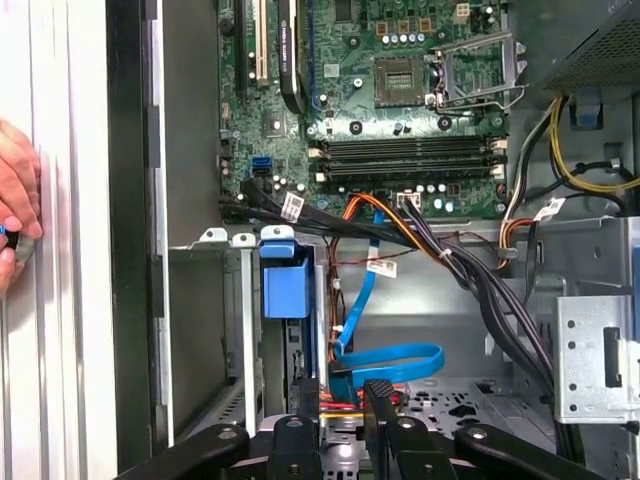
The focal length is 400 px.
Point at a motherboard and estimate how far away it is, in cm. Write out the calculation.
Location: (378, 97)
Opposite edges: (221, 110), (507, 110)
Size in pixels = 507 - 221 = 286 px
Real size: about 24.6 cm
Depth = focal length * real size / size in pixels = 400 * 24.6 / 286 = 34.4 cm
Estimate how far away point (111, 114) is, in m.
0.198
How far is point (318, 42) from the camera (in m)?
0.348
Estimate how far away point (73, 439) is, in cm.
38.6
